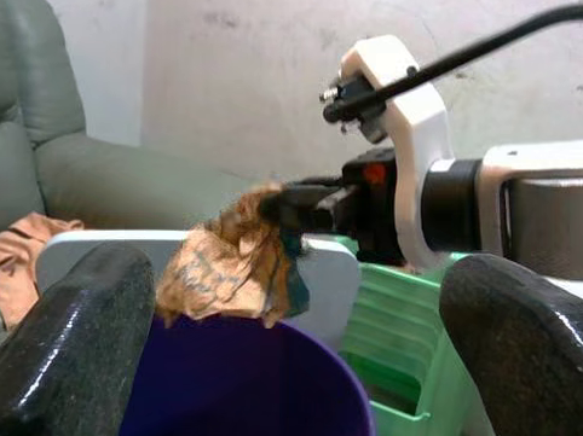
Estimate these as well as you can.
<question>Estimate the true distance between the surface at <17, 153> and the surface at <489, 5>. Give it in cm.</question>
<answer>100.1 cm</answer>
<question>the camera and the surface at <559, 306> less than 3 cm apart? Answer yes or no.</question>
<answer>no</answer>
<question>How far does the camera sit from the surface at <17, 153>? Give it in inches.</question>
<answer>39.4 in</answer>
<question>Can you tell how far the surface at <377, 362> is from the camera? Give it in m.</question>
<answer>0.872 m</answer>
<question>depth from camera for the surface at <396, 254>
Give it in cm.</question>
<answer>26.9 cm</answer>
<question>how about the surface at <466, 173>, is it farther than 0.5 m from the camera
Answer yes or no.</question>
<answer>no</answer>
